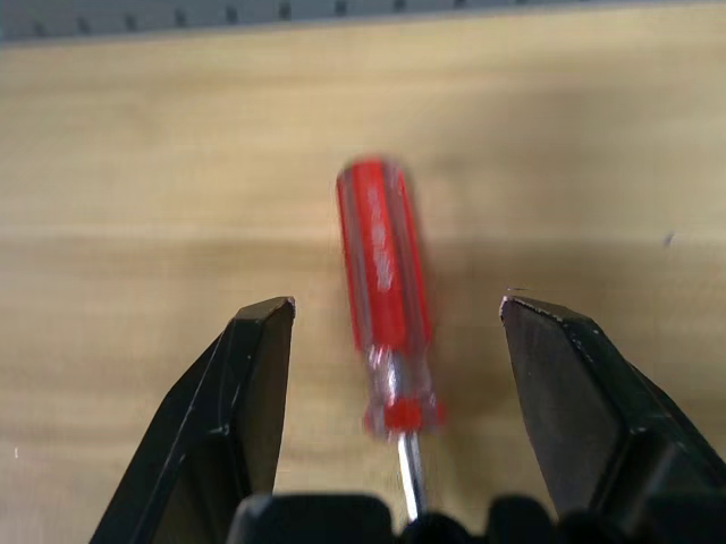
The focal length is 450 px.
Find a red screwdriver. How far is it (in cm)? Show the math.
Pixel: (383, 283)
Edge pixels: (355, 342), (431, 333)
Apparent size = sqrt((431 - 355)^2 + (342 - 333)^2) = 77 px
Physical size: about 2.1 cm
Depth = focal length * physical size / apparent size = 450 * 2.1 / 77 = 12.3 cm
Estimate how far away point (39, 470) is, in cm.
13.3
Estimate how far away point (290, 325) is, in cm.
10.5
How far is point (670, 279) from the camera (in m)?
0.127
